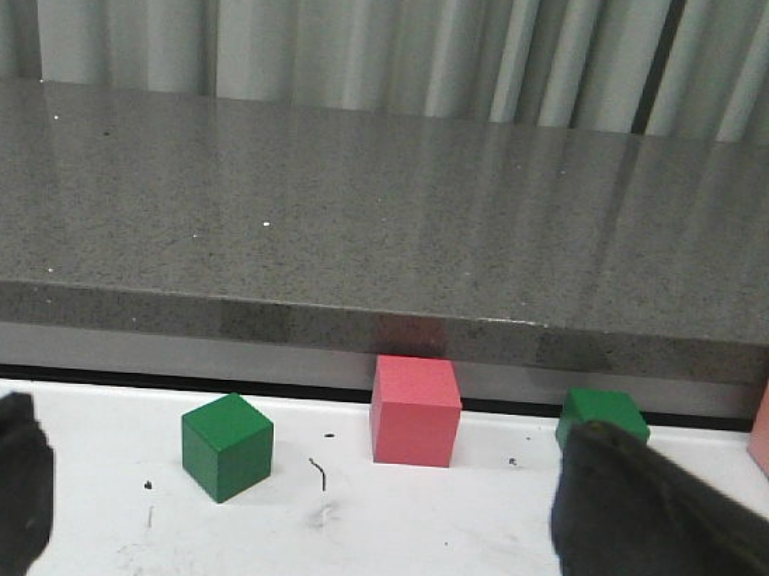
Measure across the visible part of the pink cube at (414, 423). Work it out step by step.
Physical size ≈ 8.0 cm
Endpoints: (411, 464), (419, 360)
Size in the image = √((419 - 411)² + (464 - 360)²) = 104 px
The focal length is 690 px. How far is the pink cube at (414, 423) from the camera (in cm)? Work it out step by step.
Distance from the camera = focal length × physical size / size in the image = 690 × 8.0 / 104 = 53.1 cm
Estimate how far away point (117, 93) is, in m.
1.048
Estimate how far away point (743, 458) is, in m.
0.562
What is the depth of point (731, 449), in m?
0.572
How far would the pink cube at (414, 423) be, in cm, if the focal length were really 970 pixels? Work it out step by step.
Distance from the camera = focal length × physical size / size in the image = 970 × 8.0 / 104 = 74.6 cm
